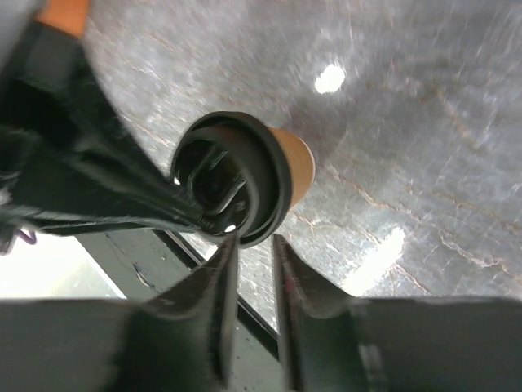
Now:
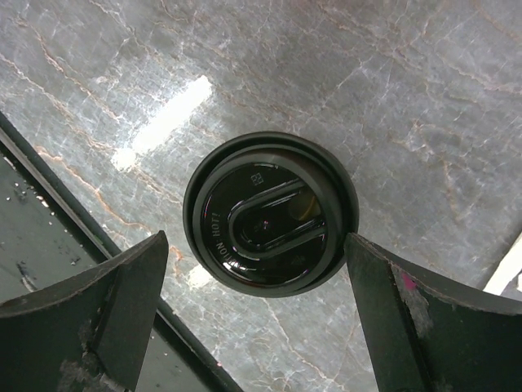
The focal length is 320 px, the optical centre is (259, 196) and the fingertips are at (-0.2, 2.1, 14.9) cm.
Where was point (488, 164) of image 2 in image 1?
[492, 74]
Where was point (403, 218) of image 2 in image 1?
[410, 161]
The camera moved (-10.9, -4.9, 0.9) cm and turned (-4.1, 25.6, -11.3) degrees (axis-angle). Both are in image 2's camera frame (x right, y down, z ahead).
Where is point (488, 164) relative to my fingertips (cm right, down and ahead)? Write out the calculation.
In image 1: (492, 74)
Lens distortion: small
Corrected for the turn = (492, 74) rotated by (4.1, -25.6, 11.3) degrees = (338, 101)
Disparity in x = 338 - 488 = -150 px
Pixels from centre = 338 - 259 = 79 px
Depth = (focal length * move right - pixels from centre * move ahead) / disparity = (320 * (-10.9) - 79 * 0.9) / (-150) = (-3488 - 71.1) / (-150) = -3559.1 / (-150) = 23.7 cm
Right of the camera: about 17.2 cm
Down from the camera: about -2.4 cm
From the fingertips = (right, down, depth) - fingertips = (17.2, -2.4, 23.7) - (-0.2, 2.1, 14.9) = (17.4, -4.5, 8.8) cm
Would the fingertips close on that exact spot? no
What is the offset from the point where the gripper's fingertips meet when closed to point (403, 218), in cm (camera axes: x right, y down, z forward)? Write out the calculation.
In image 1: (410, 161)
Lens distortion: small
Corrected for the turn = (410, 161) rotated by (4.1, -25.6, 11.3) degrees = (264, 156)
Disparity in x = 264 - 403 = -139 px
Pixels from centre = 264 - 259 = 5 px
Depth = (focal length * move right - pixels from centre * move ahead) / disparity = (320 * (-10.9) - 5 * 0.9) / (-139) = (-3488 - 4.5) / (-139) = -3492.5 / (-139) = 25.1 cm
Right of the camera = (x - centre x) * depth / focal length = (403 - 259) * 25.1 / 320 = 11.3 cm
Down from the camera = (y - centre y) * depth / focal length = (218 - 196) * 25.1 / 320 = 1.7 cm
From the fingertips = (right, down, depth) - fingertips = (11.3, 1.7, 25.1) - (-0.2, 2.1, 14.9) = (11.5, -0.4, 10.2) cm
Would the fingertips close on that exact spot? no
